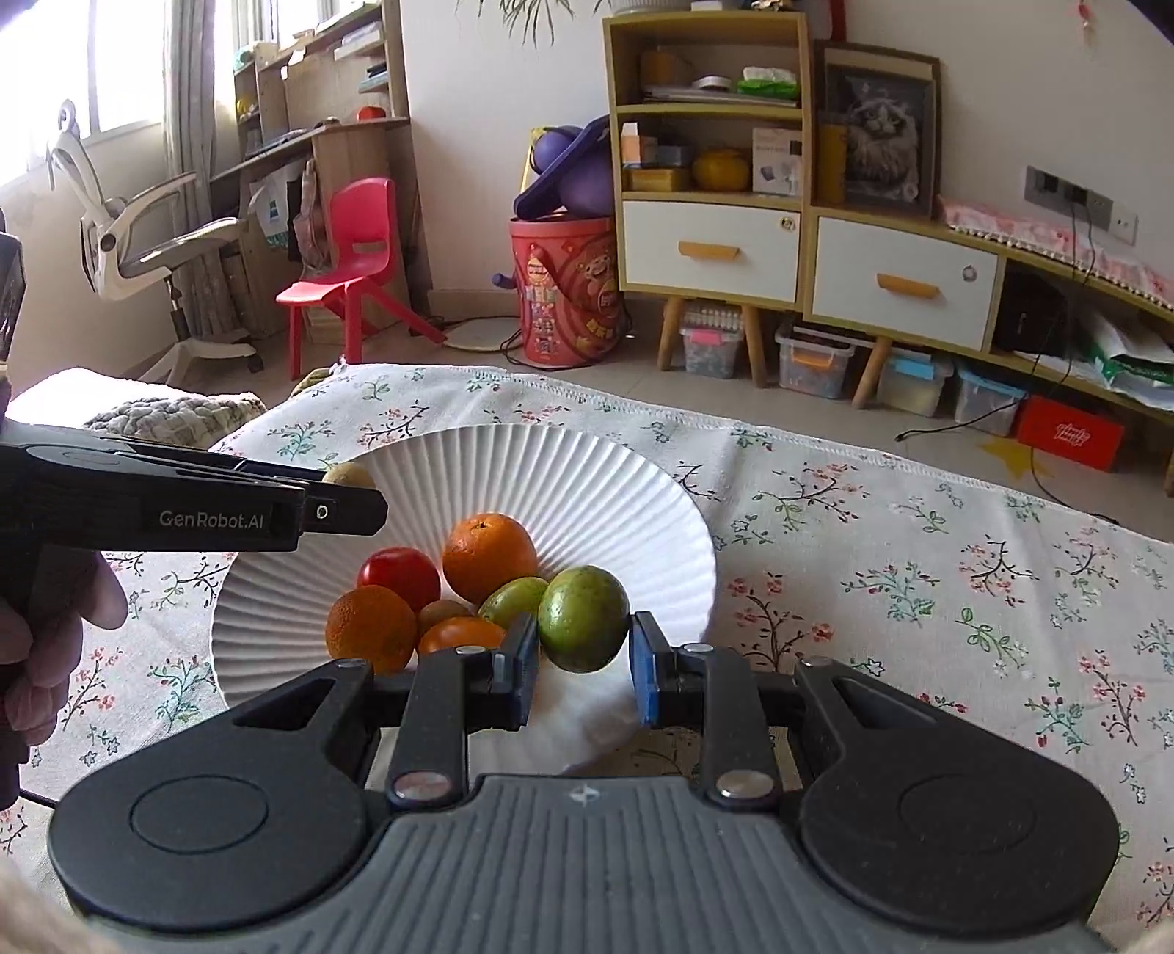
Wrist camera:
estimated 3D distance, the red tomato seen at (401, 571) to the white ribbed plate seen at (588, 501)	93 mm
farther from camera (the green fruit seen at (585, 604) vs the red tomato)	the red tomato
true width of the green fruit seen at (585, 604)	22 mm
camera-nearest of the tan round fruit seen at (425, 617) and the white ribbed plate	the tan round fruit
